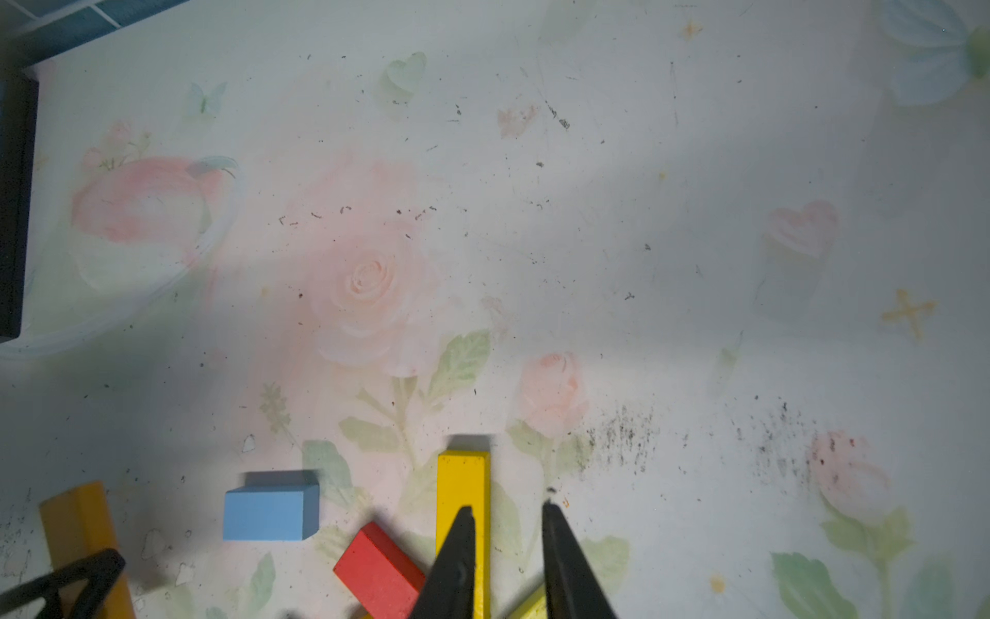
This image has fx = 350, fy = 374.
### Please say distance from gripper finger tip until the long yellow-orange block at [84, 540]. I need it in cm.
26.8

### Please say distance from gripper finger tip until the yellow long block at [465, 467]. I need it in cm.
11.8

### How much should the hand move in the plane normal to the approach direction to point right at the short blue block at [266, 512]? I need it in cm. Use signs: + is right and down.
[-15.1, 11.9]

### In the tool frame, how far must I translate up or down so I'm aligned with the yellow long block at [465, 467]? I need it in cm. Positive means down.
7.9

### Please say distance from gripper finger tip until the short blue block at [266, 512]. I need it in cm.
21.1

